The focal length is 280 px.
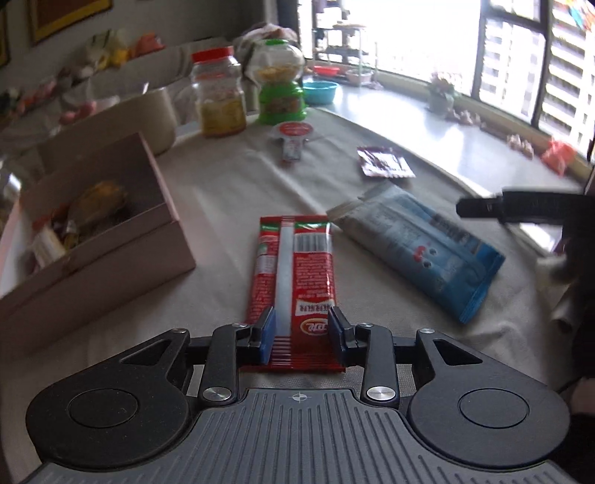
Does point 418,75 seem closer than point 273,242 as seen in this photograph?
No

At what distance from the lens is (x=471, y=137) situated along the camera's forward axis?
5.772 ft

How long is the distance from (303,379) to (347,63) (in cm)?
374.6

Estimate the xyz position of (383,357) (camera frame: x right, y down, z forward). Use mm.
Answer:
(26, 34, 78)

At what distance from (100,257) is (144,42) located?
211.1cm

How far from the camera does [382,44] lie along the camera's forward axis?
2.417 meters

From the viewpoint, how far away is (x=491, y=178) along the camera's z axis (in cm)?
132.7

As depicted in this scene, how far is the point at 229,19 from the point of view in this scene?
63.54 inches

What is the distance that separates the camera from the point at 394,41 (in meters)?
2.290

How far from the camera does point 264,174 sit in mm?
317

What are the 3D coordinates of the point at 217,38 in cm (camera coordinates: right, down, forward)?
(-59.1, -153.1, 156.8)

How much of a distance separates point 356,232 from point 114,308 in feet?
0.691

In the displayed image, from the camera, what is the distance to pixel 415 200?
9.65 inches

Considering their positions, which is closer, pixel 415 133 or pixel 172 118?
pixel 172 118

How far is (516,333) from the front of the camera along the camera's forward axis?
15.2 centimetres

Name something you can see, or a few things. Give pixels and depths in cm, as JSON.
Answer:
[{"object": "red snack packet", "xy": [294, 268], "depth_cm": 19.5}, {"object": "cloth-covered table", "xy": [208, 194], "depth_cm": 29.3}]

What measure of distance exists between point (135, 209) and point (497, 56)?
2.869m

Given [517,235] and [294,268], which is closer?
[294,268]
